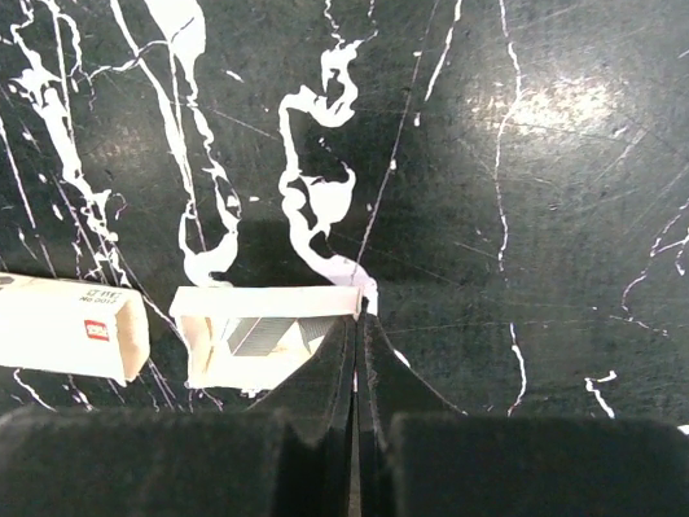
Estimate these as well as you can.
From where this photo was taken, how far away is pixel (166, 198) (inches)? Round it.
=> Approximately 6 inches.
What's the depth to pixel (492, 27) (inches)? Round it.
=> Approximately 5 inches.
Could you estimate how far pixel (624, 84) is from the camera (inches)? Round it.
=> Approximately 5 inches.
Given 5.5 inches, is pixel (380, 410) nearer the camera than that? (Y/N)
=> Y.
